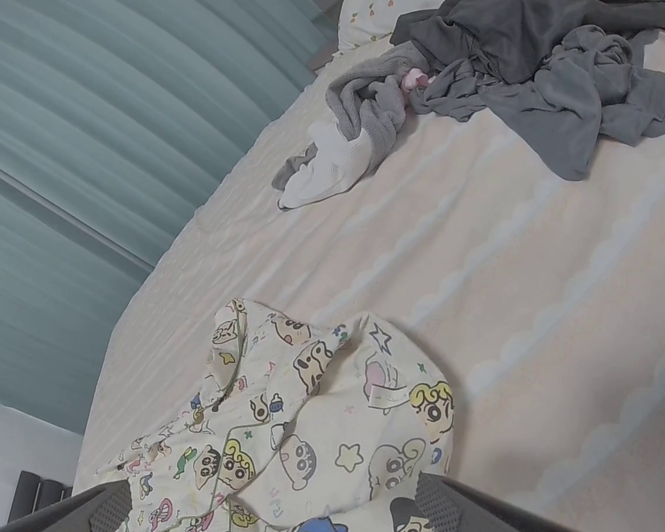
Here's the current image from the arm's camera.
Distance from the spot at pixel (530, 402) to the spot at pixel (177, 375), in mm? 503 mm
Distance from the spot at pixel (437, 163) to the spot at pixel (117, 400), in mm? 870 mm
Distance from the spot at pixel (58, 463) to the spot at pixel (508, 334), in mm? 2716 mm
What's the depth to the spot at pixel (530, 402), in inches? 6.0 in
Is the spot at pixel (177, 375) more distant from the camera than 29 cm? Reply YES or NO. YES
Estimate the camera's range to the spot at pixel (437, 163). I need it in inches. 13.5 in
